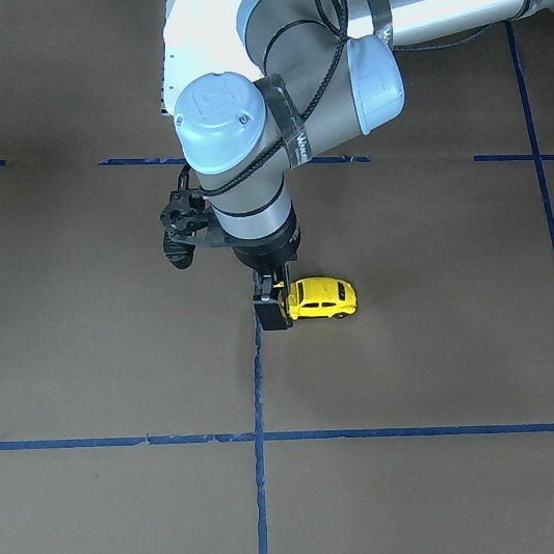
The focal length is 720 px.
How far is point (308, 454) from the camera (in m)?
0.83
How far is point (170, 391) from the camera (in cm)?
85.0
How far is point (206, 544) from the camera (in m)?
0.78
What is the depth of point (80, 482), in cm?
80.6
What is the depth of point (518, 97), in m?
1.06
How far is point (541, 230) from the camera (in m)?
0.97
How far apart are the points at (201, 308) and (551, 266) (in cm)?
46.1
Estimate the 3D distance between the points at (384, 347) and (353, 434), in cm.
11.9
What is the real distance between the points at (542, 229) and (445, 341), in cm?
22.6
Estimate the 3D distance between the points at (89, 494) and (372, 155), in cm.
58.6
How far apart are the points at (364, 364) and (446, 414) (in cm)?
11.5
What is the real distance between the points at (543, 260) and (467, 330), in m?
0.15
